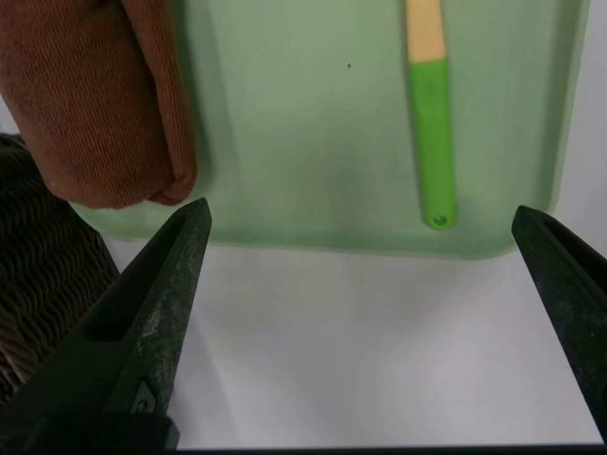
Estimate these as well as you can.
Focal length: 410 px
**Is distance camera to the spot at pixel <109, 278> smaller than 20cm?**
no

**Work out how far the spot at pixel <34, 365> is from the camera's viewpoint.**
~20.4cm

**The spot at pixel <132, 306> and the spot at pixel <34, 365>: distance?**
~16.0cm

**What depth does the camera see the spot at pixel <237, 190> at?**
~22.4cm

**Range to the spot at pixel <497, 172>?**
~17.3cm

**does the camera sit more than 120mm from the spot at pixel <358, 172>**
yes

